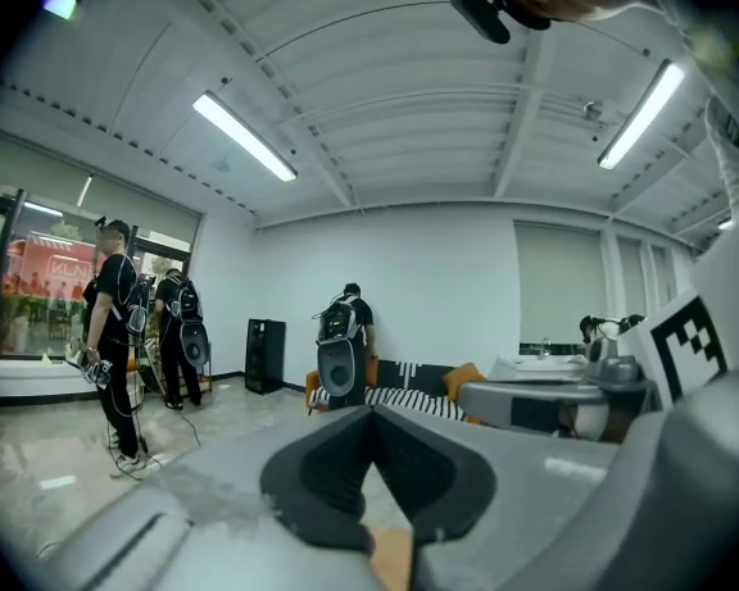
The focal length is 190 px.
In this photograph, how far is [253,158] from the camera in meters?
1.795

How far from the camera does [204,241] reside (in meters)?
2.304

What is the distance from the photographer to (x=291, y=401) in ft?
7.127

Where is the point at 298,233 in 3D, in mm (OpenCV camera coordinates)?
(-1117, -985, 2918)

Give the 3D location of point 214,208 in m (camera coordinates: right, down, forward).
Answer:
(-2.320, -1.364, 2.369)

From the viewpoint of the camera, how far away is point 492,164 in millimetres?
1704

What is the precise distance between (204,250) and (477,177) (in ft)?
12.271

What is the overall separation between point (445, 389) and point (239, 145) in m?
3.442

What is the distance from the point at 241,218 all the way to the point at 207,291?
1.358 m

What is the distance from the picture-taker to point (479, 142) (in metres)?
1.479

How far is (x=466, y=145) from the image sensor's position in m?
1.544

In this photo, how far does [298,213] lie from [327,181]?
3.572 ft

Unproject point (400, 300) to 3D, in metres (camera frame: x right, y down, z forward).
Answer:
(0.375, 0.060, 2.298)

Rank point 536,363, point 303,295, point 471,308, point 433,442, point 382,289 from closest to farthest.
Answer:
1. point 433,442
2. point 536,363
3. point 471,308
4. point 382,289
5. point 303,295

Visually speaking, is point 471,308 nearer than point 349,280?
Yes

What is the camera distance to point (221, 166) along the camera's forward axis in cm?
141.6

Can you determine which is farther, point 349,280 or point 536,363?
point 349,280

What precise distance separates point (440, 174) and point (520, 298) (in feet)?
5.476

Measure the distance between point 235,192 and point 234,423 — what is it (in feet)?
10.006

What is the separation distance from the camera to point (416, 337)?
217.9 centimetres

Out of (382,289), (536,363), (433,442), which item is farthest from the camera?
(382,289)

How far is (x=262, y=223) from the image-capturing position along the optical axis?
10.130ft

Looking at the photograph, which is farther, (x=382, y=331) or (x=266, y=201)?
(x=266, y=201)
